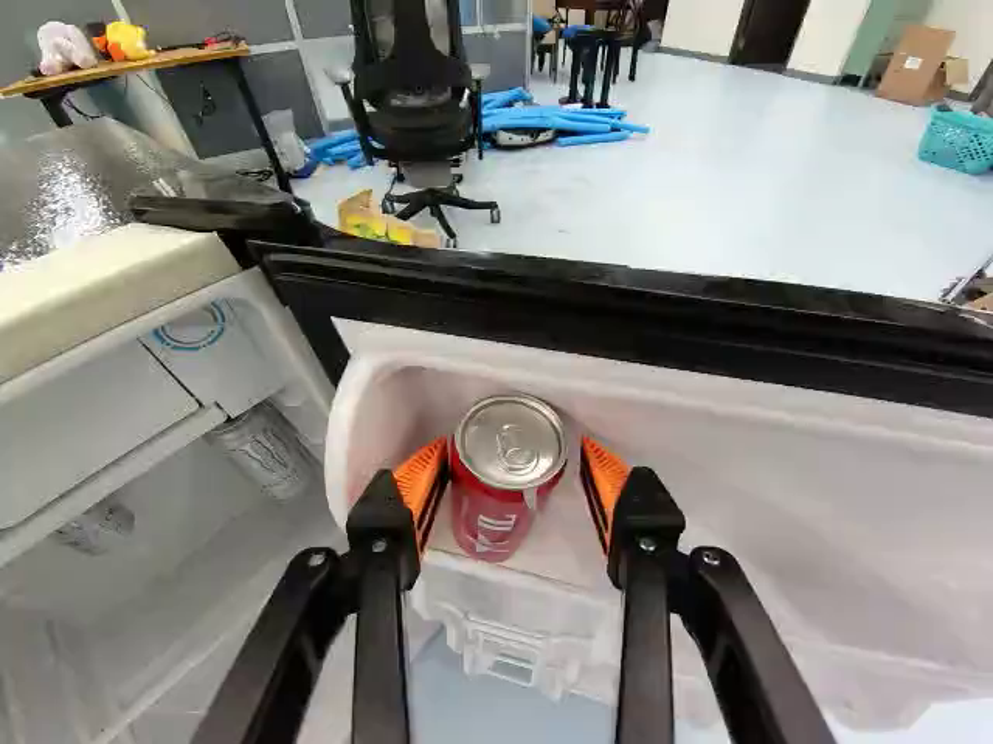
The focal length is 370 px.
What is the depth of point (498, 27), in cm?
264.2
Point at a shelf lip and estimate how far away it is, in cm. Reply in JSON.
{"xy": [188, 430], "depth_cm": 27.7}
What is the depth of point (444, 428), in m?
0.205
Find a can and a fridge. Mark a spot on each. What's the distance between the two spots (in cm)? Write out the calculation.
Can: at (508, 448), depth: about 16.9 cm
Fridge: at (812, 422), depth: about 14.4 cm
Difference across the image: about 12.0 cm
Depth difference = 16.9 - 14.4 = 2.5 cm
Straight-line distance = sqrt(difference across the image^2 + depth difference^2) = sqrt(12.0^2 + 2.5^2) = 12.3 cm
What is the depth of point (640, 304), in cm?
13.6
